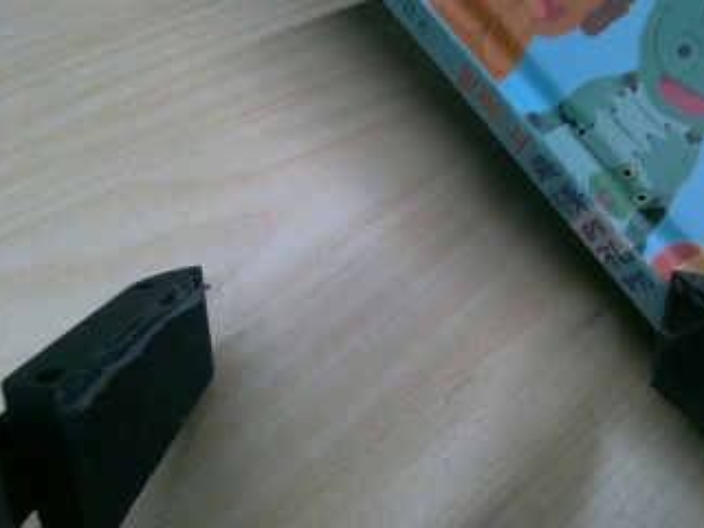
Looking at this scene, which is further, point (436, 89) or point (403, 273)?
point (436, 89)

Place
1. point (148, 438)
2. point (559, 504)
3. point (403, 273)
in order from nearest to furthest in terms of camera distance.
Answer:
point (148, 438), point (559, 504), point (403, 273)

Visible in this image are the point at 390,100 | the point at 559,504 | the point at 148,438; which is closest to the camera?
the point at 148,438

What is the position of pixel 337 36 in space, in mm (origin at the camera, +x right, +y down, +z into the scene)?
(-4, -76, 159)

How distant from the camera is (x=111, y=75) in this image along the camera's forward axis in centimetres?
14.1

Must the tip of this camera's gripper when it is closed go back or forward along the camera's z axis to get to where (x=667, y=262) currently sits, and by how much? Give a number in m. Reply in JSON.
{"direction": "back", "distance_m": 0.024}

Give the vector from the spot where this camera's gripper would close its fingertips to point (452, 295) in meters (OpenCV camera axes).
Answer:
(0.006, 0.000, 0.003)

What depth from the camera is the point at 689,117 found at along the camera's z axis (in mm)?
93

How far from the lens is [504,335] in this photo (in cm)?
11.2

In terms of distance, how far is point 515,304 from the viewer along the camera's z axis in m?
0.116

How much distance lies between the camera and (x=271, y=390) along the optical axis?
0.101 meters

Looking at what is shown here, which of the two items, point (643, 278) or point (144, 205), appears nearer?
point (643, 278)

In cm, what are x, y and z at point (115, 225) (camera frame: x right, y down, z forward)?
(-5.5, -0.9, 11.7)

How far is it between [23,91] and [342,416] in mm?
121

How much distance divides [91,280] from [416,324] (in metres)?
0.073

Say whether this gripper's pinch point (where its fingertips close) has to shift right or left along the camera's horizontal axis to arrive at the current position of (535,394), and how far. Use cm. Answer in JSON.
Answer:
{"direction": "right", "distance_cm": 2.3}

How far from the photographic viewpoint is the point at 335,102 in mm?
144

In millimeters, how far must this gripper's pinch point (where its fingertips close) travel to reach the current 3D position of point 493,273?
19

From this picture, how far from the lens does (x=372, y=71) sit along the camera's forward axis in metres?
0.152

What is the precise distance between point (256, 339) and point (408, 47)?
0.367ft

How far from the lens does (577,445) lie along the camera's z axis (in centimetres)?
10.0

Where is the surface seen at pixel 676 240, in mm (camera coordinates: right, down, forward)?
(65, -5, 90)

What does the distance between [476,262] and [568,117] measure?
4.1 centimetres

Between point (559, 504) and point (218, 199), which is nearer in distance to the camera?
point (559, 504)

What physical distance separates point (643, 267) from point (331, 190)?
76 mm

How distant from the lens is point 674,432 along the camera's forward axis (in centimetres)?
10.3

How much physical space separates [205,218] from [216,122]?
3.2cm
